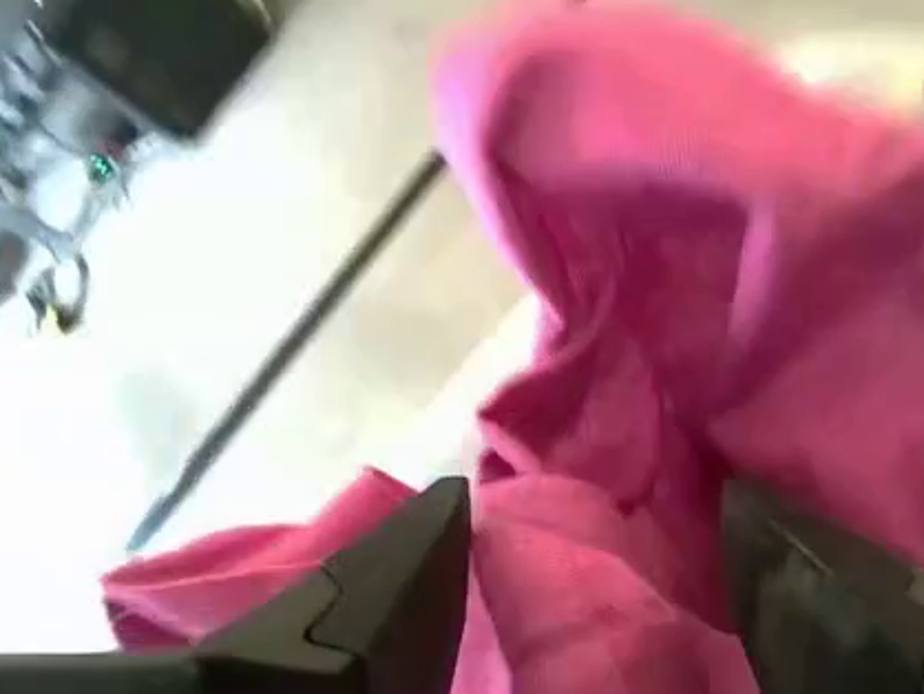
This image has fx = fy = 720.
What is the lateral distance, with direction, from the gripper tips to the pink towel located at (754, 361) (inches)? Right by 1.0 inches
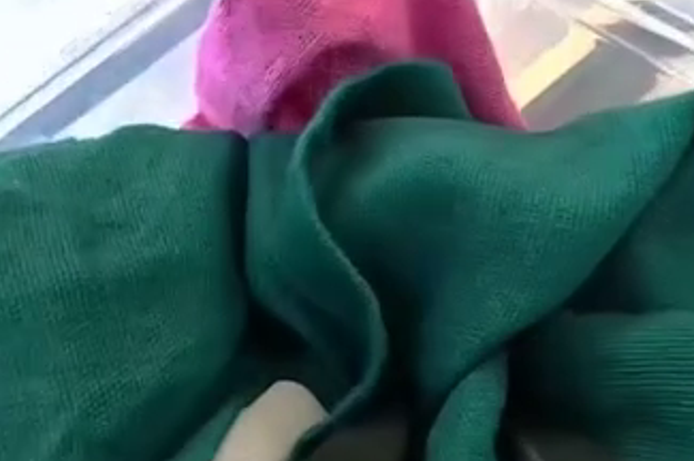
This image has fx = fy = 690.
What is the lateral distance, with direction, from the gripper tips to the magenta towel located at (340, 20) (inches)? Left by 0.7 inches
